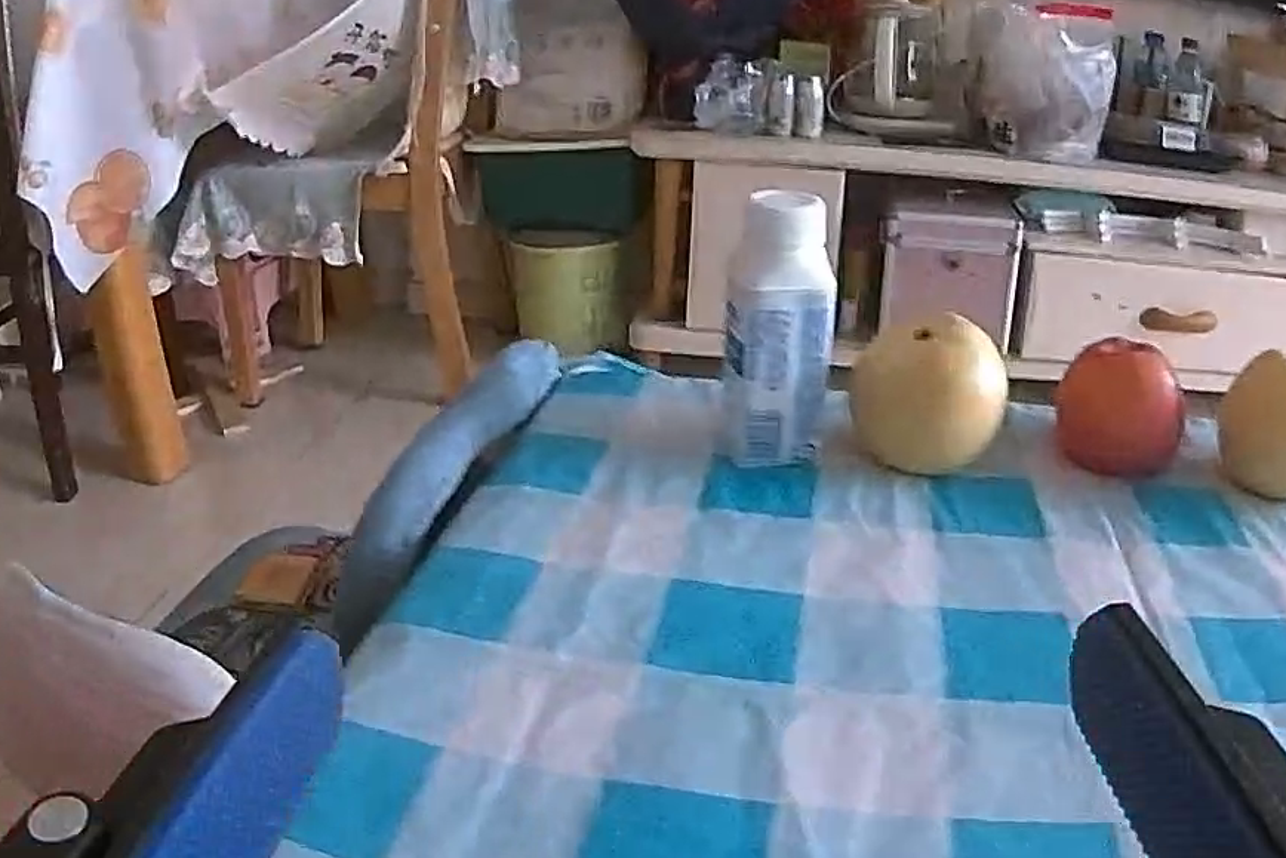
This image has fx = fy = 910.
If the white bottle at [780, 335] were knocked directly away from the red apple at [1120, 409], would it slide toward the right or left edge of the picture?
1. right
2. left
2. left
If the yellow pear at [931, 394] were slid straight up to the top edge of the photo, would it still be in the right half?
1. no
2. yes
2. yes
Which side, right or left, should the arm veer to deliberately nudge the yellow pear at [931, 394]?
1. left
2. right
2. right
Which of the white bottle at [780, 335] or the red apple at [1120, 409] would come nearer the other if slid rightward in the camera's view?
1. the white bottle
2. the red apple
1. the white bottle
